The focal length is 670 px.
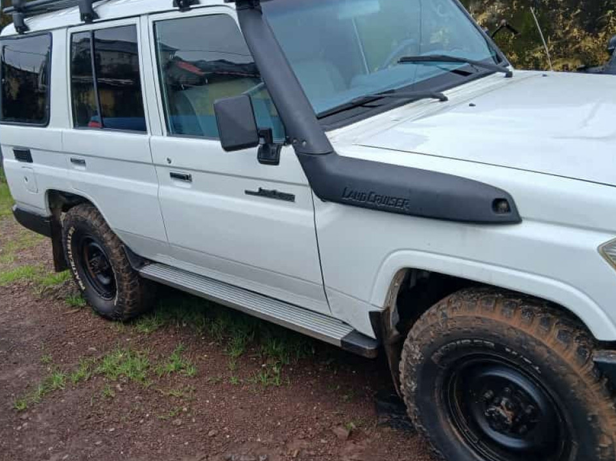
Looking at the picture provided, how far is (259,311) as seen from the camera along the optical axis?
329cm

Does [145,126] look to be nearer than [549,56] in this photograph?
Yes

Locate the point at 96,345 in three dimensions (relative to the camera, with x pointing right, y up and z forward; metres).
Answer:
(-1.38, -0.75, 4.40)

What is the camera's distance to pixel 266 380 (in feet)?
12.1

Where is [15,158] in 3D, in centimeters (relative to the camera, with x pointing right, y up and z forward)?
(-209, 51, 476)

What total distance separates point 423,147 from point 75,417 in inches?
94.5

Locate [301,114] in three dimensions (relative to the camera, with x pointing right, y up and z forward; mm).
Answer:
(-25, 477, 2740)

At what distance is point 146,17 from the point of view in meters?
3.44

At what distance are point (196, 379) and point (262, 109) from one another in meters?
1.68

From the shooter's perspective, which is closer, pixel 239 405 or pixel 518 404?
pixel 518 404

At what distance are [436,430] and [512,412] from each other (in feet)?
1.11

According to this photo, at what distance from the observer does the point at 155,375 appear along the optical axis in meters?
3.91

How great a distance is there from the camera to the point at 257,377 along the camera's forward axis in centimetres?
373

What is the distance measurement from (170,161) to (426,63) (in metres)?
1.37

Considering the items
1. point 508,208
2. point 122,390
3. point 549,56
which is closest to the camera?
point 508,208

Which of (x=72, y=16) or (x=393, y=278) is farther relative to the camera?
(x=72, y=16)

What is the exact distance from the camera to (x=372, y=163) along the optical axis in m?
2.52

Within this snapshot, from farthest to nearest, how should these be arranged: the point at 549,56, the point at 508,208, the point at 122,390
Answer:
the point at 549,56
the point at 122,390
the point at 508,208

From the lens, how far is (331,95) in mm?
2943

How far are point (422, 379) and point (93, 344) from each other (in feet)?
8.41

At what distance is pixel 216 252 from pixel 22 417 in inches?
57.3

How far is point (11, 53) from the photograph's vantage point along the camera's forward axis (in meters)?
4.64

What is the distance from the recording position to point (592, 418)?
7.34 feet
